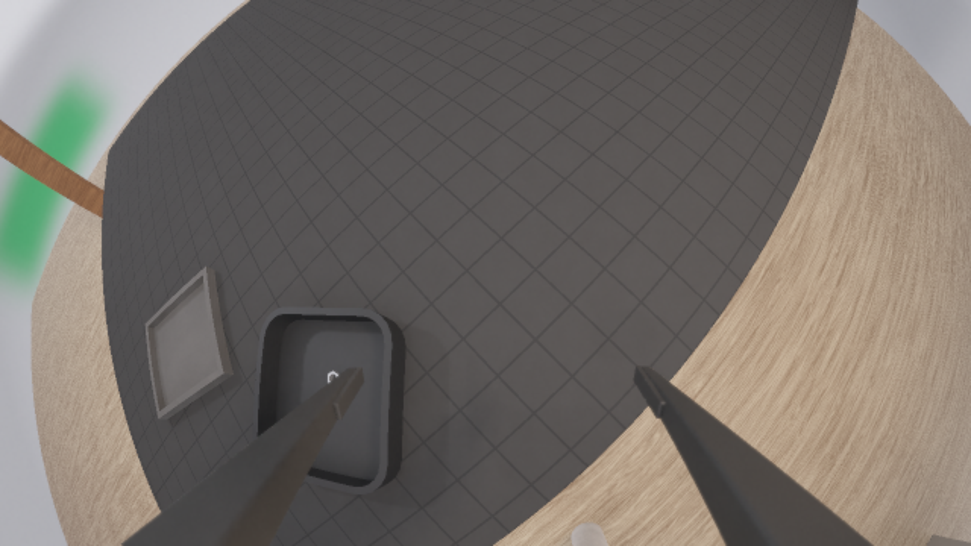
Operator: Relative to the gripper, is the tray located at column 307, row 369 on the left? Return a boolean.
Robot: true
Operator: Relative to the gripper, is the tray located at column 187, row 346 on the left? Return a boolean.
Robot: true
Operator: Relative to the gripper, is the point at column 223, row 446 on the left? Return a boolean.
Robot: true
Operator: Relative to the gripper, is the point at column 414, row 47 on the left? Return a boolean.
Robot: true
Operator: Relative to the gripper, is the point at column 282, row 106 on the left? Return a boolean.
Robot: true
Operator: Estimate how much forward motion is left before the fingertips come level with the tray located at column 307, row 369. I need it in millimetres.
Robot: approximately 105 millimetres
